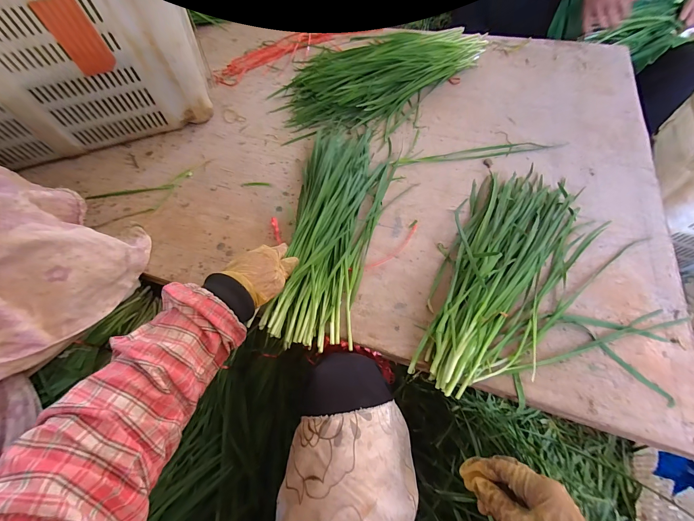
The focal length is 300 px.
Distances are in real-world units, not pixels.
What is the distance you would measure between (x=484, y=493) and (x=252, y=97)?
834mm

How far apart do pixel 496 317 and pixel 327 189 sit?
0.311m

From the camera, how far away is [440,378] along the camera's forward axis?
0.352m

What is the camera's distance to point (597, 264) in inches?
17.57

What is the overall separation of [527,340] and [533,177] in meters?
0.318

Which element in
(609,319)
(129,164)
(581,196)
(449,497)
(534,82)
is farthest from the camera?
(534,82)

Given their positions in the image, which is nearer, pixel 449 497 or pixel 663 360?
pixel 663 360

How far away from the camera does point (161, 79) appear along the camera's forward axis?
1.841ft

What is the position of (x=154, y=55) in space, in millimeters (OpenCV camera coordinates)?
(-344, -368, 529)

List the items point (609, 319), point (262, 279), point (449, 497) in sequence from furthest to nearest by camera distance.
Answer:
1. point (449, 497)
2. point (609, 319)
3. point (262, 279)

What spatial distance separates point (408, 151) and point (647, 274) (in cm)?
42.8

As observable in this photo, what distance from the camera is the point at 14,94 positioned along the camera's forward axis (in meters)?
0.487

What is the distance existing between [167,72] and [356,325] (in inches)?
22.96

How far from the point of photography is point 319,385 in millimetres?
349

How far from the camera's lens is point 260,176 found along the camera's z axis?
1.896ft

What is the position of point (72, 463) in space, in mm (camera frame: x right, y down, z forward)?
(-185, 136, 198)

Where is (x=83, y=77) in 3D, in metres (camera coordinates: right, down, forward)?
(-0.456, -0.316, 0.510)

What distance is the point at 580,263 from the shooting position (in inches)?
17.68

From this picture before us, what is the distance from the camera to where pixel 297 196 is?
1.797 feet

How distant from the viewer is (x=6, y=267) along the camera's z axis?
0.364 meters

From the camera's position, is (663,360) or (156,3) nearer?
(663,360)

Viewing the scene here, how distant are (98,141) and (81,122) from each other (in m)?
0.045

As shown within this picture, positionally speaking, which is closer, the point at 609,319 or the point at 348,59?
the point at 609,319
